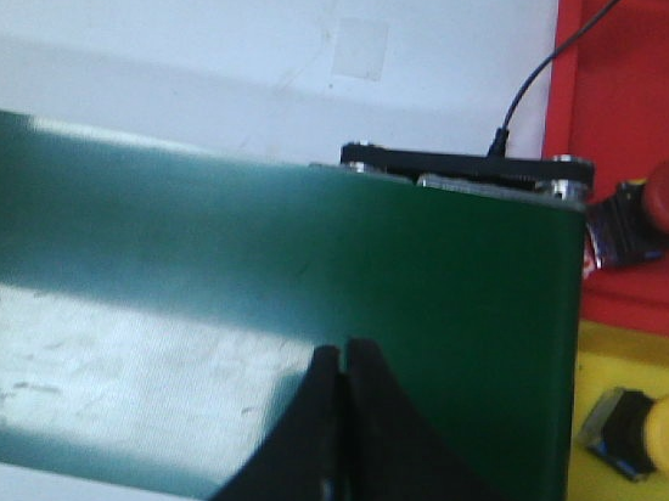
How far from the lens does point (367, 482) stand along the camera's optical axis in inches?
2.77

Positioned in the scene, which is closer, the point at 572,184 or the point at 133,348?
the point at 133,348

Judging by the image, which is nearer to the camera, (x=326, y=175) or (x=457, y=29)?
(x=326, y=175)

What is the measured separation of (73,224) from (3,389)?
7.1 centimetres

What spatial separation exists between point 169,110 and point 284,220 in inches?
5.36

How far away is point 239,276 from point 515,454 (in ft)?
0.44

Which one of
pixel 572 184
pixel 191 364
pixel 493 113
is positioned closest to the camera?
pixel 191 364

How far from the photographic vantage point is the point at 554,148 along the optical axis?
315 millimetres

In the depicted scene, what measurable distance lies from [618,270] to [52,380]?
0.28m

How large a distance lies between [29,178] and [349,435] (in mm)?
226

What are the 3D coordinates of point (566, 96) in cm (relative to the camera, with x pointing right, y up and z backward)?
(12.6, 8.4, -32.4)

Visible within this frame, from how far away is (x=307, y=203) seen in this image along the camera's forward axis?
0.868 ft

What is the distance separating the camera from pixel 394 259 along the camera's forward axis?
260mm

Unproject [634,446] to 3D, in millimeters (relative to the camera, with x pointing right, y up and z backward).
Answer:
(131, -86, -266)

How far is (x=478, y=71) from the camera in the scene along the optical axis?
36.2cm

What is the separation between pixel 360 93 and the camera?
35.8 centimetres

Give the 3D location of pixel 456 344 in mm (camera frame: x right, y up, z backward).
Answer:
(51, -39, -252)

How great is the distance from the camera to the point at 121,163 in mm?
267

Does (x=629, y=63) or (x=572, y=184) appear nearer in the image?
(x=572, y=184)

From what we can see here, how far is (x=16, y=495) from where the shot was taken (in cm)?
30.4

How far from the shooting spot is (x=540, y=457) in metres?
0.24

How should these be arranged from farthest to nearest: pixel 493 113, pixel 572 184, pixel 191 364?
pixel 493 113, pixel 572 184, pixel 191 364

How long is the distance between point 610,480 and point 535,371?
0.339ft
